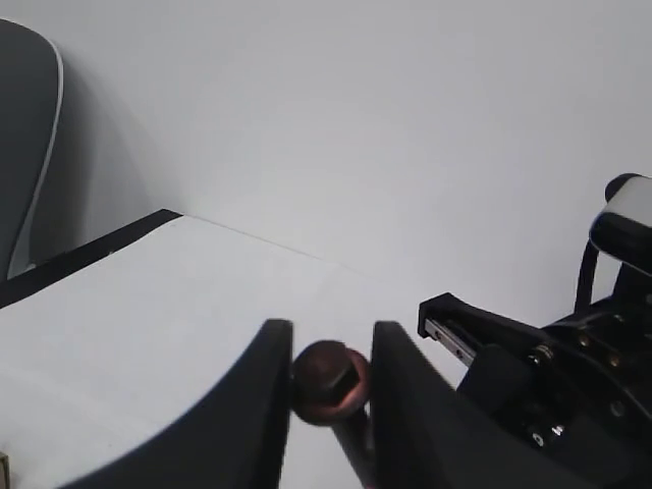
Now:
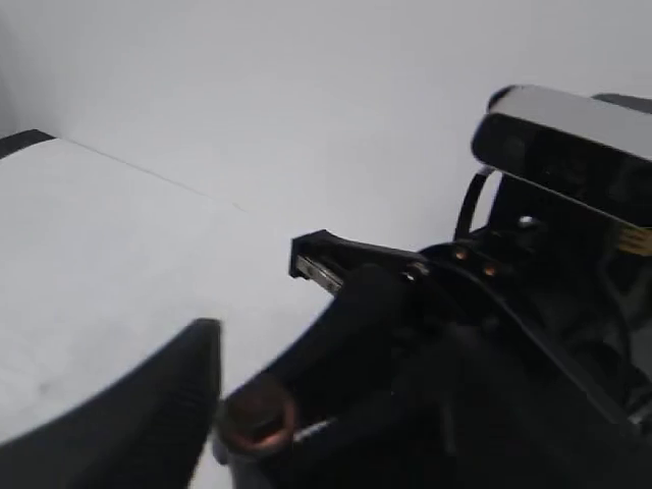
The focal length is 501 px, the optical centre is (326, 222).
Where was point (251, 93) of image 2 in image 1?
[350, 158]
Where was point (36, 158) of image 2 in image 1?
[168, 234]
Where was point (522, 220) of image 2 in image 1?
moved
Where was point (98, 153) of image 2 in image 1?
[218, 224]
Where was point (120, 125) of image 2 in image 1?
[236, 198]
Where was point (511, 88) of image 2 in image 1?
moved
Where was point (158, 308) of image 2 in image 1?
hidden
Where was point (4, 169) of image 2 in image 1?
[144, 246]
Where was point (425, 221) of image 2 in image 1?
[536, 267]
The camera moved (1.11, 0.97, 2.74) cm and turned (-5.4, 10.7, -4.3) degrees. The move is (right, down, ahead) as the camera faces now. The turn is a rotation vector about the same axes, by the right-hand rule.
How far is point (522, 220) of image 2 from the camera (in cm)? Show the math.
Match in image 1: it moved, so can't triangulate
Depth ≈ 19.0 cm
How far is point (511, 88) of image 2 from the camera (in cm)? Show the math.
Match in image 1: it moved, so can't triangulate
Depth ≈ 17.2 cm
